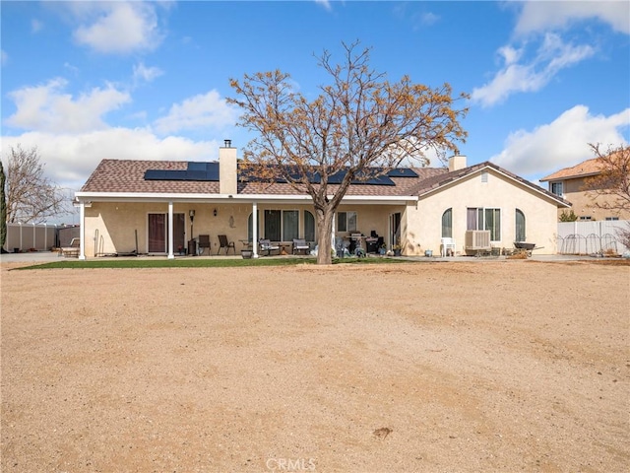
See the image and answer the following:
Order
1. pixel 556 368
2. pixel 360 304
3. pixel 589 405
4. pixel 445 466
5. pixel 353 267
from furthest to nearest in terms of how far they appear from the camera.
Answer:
pixel 353 267 > pixel 360 304 > pixel 556 368 > pixel 589 405 > pixel 445 466

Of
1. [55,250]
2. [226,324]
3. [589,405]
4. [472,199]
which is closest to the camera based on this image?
[589,405]

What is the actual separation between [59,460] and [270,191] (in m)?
19.5

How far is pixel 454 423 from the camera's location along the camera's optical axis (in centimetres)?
358

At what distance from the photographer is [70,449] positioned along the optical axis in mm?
3158

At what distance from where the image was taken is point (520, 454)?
3150mm

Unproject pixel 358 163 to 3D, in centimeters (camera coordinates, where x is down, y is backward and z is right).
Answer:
(-258, -1686, 154)

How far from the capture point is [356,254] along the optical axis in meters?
22.1

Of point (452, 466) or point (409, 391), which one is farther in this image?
point (409, 391)

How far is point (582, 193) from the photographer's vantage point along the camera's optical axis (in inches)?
1389

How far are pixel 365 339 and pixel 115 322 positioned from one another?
11.8 feet

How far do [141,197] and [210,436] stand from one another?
60.1 ft

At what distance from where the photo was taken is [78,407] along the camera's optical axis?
382 cm

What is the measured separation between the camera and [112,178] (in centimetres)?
2208

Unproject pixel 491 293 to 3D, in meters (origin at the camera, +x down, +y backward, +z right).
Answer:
(1.14, -9.65, 3.56)

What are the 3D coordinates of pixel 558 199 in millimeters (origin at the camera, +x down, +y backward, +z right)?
(-1767, -22938, 11659)

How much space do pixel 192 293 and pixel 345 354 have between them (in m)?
5.21

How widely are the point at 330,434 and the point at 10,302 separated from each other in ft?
24.8

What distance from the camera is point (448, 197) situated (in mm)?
22156

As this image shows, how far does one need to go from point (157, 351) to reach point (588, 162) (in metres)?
39.6

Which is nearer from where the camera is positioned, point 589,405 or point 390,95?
point 589,405

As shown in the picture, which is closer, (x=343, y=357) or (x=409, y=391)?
(x=409, y=391)

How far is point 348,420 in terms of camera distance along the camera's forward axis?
362cm
